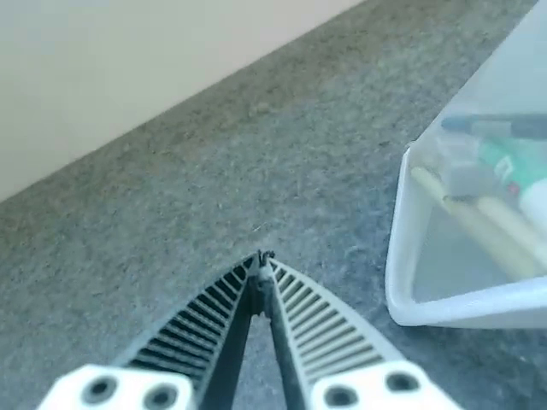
Relative to the pouch at (395, 266), the point at (378, 160) is further back by 6.3 cm.
Comparing the point at (106, 28) and the point at (466, 189), the more distant object is the point at (106, 28).
In this image, the depth of the point at (67, 146) is roughly 44.9 cm.
Depth-wise, of the point at (204, 168) and the point at (14, 207), the nearer is the point at (204, 168).
